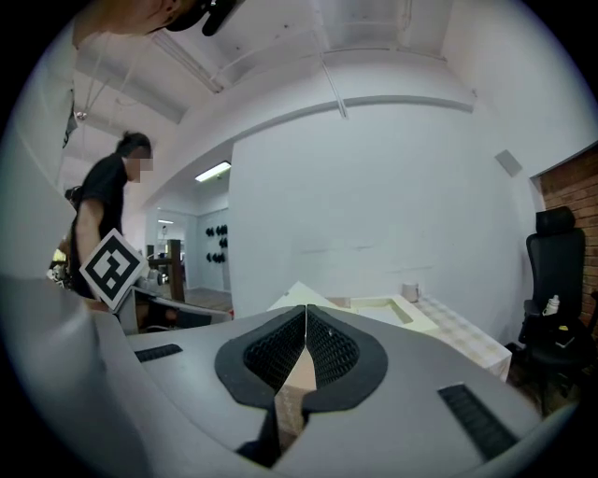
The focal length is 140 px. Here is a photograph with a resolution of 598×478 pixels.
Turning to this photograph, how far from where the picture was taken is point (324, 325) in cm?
7.9

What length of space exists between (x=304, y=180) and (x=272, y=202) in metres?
0.266

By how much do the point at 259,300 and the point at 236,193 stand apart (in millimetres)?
863

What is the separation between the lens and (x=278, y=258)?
0.920m

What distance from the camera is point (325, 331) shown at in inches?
3.02

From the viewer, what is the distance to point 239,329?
63 mm

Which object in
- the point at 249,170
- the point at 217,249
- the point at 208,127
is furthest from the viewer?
the point at 217,249

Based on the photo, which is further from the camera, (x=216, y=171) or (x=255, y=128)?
(x=216, y=171)

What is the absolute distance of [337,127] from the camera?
2.783 ft

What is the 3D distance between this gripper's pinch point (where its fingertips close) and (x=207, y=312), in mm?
111

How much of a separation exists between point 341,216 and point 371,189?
244mm

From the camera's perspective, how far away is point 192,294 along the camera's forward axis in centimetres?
309.7

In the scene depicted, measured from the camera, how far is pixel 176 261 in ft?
4.851

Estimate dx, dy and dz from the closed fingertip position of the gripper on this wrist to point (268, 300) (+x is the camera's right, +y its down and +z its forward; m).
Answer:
(-0.244, 0.386, 0.821)

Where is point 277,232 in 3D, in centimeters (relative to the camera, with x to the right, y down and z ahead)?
(-17.7, -3.2, 93.4)

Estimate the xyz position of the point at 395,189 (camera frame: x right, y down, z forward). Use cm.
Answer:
(53.7, -28.7, 72.1)

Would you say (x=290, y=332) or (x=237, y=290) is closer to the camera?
(x=290, y=332)

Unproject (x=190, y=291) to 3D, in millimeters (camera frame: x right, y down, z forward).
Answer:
(-3325, 1576, 3303)

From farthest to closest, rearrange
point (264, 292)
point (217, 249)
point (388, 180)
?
point (217, 249) > point (264, 292) > point (388, 180)

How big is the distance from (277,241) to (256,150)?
2.641ft

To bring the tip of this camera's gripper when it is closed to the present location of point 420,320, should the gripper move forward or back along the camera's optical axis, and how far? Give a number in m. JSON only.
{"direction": "forward", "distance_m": 0.210}

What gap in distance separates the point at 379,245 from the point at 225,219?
12.920 feet

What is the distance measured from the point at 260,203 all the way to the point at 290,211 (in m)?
0.258

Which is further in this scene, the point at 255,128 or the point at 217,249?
the point at 217,249

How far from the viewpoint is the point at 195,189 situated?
12.209 feet

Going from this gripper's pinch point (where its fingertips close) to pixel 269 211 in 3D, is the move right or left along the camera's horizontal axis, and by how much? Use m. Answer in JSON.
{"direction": "left", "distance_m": 0.237}

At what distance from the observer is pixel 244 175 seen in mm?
1067
